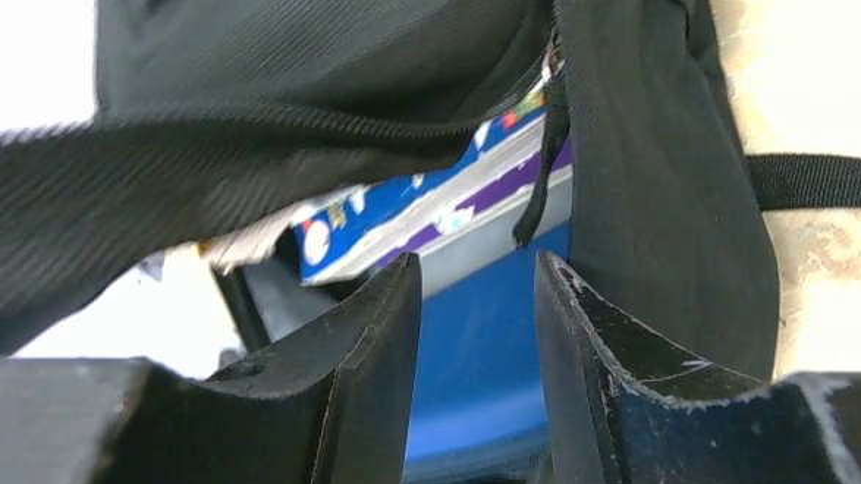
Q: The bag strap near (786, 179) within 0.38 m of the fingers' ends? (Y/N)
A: Y
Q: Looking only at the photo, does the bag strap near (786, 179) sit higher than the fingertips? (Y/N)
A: Y
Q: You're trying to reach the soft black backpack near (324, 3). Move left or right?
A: left
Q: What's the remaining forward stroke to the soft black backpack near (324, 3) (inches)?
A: 1.2 in
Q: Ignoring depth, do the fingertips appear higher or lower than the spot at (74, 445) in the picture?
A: higher
